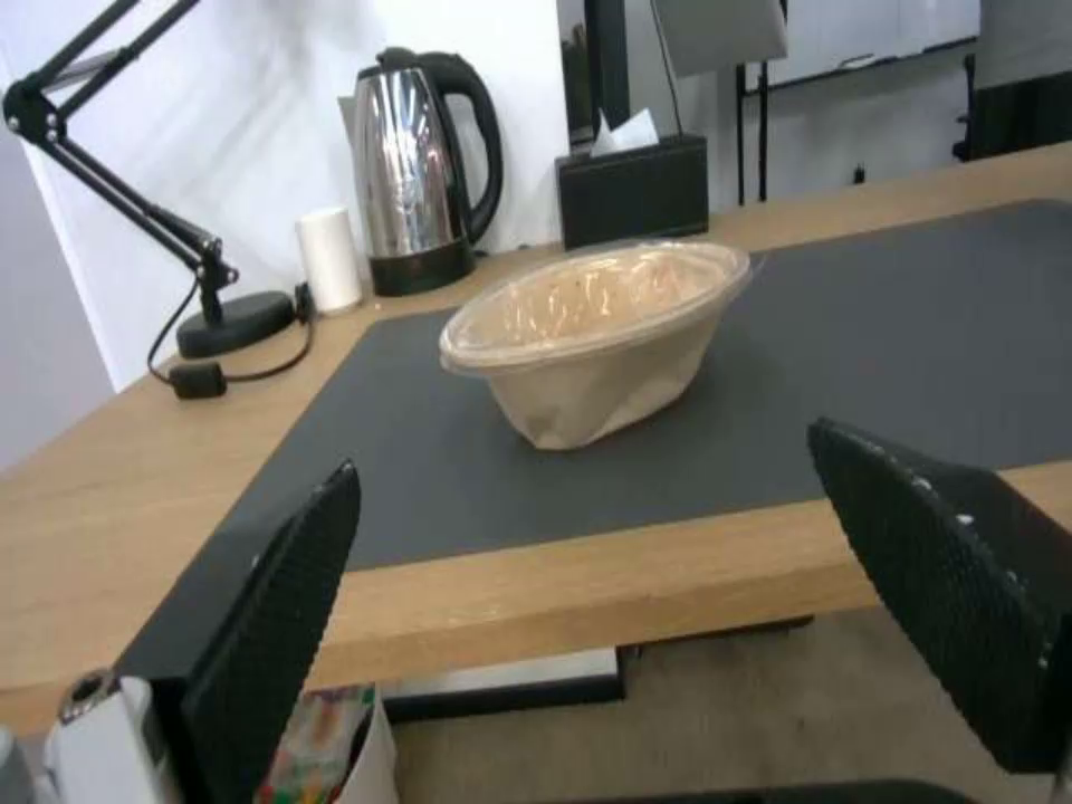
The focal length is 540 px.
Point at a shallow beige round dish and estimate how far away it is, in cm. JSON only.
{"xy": [590, 342], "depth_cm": 27.8}
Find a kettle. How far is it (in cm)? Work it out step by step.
Location: (422, 225)
Opposite edges: (357, 178), (501, 153)
Apparent size = √((501 − 357)² + (178 − 153)²) = 146 px
Real size ≈ 19.5 cm
Depth = focal length × real size / apparent size = 540 × 19.5 / 146 = 72.1 cm
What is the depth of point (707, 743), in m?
1.035
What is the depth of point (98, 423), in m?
0.546
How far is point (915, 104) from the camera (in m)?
2.630
